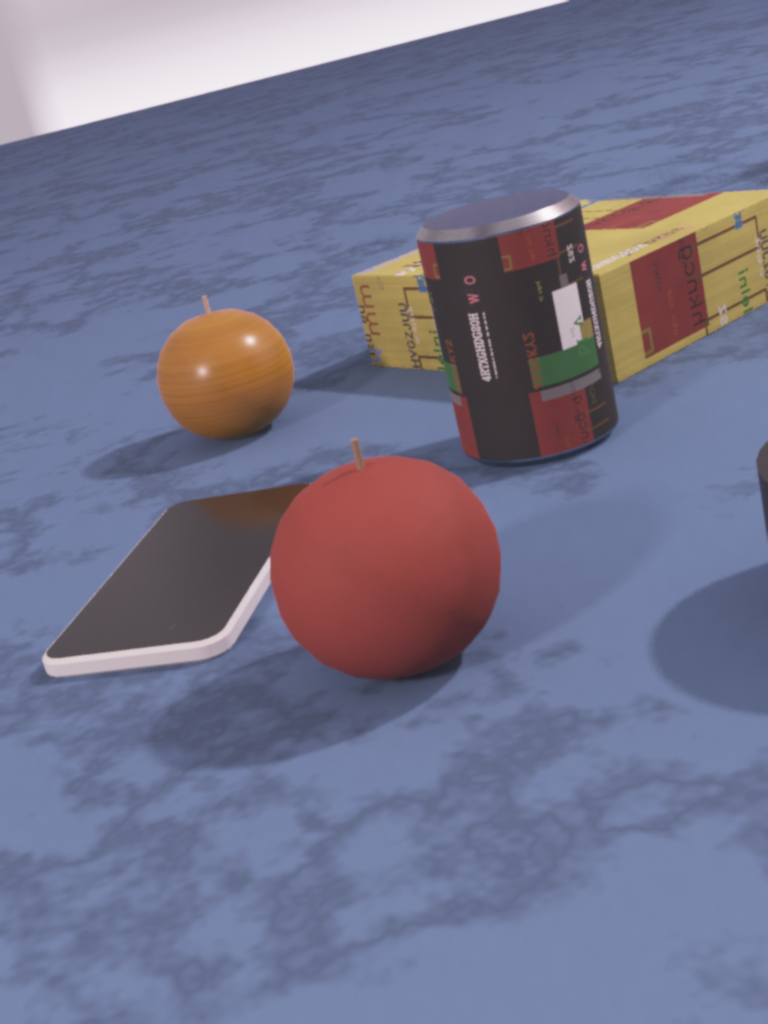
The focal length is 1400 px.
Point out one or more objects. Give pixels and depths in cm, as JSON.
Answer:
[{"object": "can", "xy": [519, 327], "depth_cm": 60.0}]

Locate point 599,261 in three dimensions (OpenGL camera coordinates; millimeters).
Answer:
(110, 128, -716)

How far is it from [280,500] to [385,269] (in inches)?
9.47

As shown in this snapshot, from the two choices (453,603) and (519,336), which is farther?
(519,336)

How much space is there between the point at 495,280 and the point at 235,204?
121.9 centimetres

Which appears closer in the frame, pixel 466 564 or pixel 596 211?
pixel 466 564

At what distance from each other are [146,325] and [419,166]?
64.9cm

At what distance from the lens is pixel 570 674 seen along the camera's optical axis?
44.2 cm

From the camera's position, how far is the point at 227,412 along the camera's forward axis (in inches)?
29.26

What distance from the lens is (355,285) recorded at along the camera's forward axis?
835mm

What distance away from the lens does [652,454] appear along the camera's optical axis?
0.606 metres

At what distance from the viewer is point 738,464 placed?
57.3 cm

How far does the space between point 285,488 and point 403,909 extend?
324 mm

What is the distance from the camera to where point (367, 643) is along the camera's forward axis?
43.5cm

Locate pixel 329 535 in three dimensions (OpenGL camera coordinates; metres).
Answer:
(-0.017, -0.007, -0.433)

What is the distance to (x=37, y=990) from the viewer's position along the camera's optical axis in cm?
35.4

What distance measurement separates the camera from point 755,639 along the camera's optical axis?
1.430 ft

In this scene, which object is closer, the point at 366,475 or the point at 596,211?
the point at 366,475
